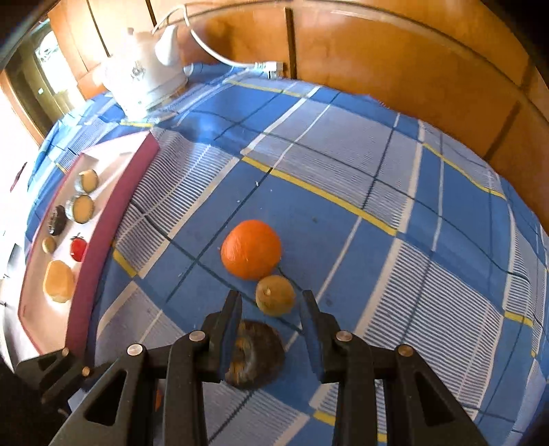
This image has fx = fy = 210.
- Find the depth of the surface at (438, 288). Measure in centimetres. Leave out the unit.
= 13.5
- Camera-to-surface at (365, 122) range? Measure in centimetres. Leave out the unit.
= 22.4
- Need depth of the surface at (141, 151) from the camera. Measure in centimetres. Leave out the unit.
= 19.7
